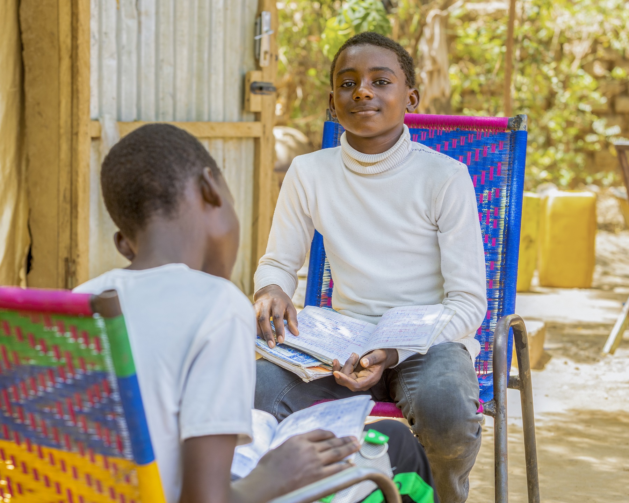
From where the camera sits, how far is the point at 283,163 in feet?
24.8

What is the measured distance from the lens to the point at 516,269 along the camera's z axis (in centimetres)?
238

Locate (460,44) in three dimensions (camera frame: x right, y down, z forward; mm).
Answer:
(1865, -2644, 9266)

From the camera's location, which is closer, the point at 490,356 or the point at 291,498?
the point at 291,498

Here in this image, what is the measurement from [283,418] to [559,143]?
28.9 feet

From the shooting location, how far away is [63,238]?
3.42 metres

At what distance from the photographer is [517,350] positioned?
2176 millimetres

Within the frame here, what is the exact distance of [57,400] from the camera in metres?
0.98

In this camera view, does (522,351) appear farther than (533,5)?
No

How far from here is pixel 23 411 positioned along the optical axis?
101cm

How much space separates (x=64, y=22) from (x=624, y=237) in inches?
297

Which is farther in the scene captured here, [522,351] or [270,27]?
[270,27]

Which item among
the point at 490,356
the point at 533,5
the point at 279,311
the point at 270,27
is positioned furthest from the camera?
the point at 533,5

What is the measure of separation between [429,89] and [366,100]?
14.5 feet

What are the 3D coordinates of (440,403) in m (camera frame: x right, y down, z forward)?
(0.31, 0.38, 1.79)

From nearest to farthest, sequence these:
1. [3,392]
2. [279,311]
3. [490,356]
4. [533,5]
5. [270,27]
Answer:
[3,392] → [279,311] → [490,356] → [270,27] → [533,5]

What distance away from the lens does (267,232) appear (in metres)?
4.43

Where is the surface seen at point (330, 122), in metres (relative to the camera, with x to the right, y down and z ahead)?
(0.06, -0.47, 2.62)

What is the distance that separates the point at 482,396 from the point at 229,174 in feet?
8.20

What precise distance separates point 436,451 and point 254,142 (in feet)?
9.55

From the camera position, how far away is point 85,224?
11.2ft

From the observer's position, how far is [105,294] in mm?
887

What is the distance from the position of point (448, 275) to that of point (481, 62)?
8.36 metres
